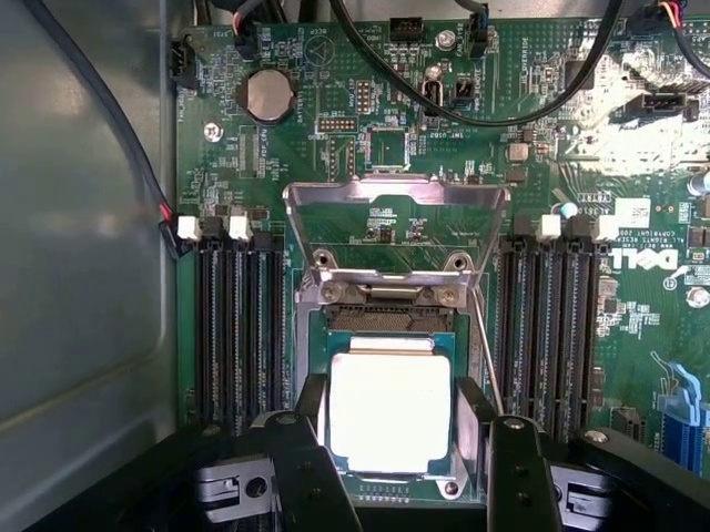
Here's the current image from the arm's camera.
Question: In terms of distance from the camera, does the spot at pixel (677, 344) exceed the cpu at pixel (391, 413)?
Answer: Yes

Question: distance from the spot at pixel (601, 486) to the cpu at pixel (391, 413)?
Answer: 6.4 cm

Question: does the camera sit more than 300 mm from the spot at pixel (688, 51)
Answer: No

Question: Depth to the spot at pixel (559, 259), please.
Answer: I'd say 17.0 cm.

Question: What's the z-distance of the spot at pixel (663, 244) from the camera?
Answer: 17.1 cm from the camera.

